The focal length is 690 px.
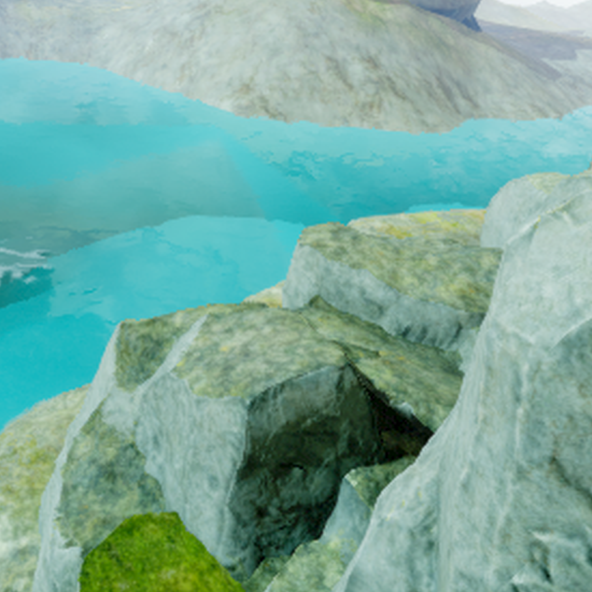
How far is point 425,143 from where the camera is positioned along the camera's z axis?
37504 millimetres

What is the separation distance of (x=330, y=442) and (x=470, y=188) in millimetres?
32383

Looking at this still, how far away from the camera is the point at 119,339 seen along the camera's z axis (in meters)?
8.35

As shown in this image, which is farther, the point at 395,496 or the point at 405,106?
the point at 405,106

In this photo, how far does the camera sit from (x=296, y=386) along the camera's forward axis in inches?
277

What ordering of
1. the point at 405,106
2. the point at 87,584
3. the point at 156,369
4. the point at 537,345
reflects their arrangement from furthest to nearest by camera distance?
the point at 405,106 → the point at 156,369 → the point at 87,584 → the point at 537,345

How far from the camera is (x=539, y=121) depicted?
4552 centimetres

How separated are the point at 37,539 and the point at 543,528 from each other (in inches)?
319

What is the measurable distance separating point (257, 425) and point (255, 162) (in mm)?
27634

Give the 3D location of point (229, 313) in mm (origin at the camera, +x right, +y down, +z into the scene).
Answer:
(-813, 162, 8224)

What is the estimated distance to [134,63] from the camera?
38922 millimetres

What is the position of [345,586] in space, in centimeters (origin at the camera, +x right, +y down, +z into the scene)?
(27, 205, 583)

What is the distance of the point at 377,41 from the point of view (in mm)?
40186

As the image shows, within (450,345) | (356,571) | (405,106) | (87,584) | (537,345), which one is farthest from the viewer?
(405,106)

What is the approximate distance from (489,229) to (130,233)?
45.4 feet

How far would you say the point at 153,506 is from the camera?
25.0ft

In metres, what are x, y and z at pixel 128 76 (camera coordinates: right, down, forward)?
(-9.92, -13.02, 38.63)

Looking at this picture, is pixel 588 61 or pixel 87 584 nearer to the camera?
pixel 87 584

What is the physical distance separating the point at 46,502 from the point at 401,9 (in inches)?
1603

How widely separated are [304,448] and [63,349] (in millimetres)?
10380

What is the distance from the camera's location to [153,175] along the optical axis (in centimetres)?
3261

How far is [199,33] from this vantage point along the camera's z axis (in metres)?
38.6

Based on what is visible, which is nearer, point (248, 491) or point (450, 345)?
point (248, 491)
